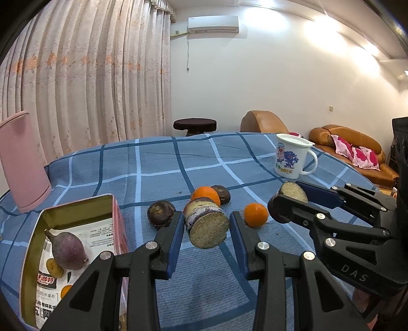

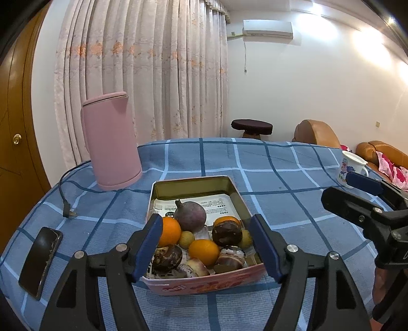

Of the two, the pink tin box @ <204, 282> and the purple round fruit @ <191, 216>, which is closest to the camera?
the pink tin box
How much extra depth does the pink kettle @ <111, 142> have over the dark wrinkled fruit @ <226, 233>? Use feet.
0.4 ft
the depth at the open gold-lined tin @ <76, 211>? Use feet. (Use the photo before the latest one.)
0.6 ft
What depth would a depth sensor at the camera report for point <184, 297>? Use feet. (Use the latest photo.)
0.5 ft
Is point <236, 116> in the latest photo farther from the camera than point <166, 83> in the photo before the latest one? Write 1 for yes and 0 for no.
1
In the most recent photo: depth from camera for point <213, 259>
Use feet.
0.6 ft
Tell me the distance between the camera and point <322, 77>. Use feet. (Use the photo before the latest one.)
5.6 ft
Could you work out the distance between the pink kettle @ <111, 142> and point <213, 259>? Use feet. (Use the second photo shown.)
1.0 ft
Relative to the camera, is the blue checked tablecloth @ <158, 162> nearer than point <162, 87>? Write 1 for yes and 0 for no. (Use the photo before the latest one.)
1
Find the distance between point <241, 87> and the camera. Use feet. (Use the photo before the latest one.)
7.1 ft
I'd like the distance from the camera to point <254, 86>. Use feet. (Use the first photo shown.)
6.9 ft
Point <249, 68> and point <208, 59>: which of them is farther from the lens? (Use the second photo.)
point <249, 68>
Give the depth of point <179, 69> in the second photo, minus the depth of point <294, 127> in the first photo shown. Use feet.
-3.2 ft
